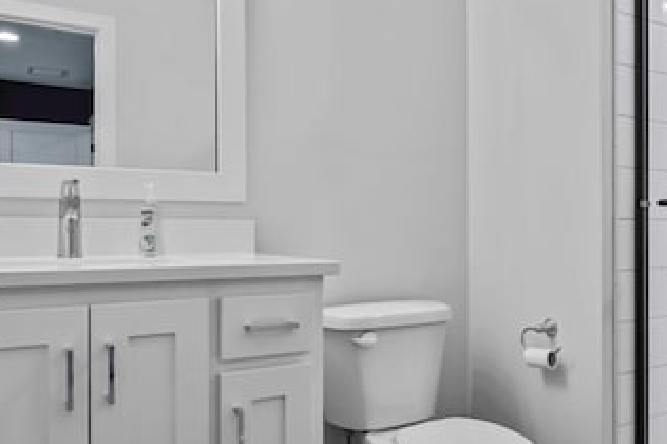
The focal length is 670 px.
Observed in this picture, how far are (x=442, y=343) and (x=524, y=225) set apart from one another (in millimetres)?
488

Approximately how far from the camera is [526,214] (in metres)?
2.17

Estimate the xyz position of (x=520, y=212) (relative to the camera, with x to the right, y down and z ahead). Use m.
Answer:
(0.63, -0.03, 2.20)

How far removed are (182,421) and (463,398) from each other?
1298mm

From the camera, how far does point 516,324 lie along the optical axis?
2.21 meters

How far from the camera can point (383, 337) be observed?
1.94 meters

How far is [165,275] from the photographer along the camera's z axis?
4.51 feet

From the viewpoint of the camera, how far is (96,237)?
1.80m

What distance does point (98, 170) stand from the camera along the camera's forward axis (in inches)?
71.9

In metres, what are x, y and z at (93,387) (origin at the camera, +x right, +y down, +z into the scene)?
(-0.45, 0.31, 1.33)

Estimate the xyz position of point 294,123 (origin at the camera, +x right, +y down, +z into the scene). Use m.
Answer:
(-0.11, -0.31, 2.10)

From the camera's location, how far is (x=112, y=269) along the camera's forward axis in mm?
1329

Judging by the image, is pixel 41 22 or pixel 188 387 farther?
pixel 41 22

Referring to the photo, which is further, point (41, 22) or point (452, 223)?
point (452, 223)

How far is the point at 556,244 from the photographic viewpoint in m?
2.05

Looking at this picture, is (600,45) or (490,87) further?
(490,87)

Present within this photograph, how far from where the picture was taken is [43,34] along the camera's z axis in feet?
5.89

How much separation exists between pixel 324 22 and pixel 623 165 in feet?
3.42

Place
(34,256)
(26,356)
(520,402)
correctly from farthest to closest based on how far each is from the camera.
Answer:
(520,402), (34,256), (26,356)

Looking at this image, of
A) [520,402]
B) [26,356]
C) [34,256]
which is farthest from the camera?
[520,402]

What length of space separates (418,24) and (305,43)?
1.52 feet

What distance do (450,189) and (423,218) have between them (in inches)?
6.5

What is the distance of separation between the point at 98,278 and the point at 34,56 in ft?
2.56
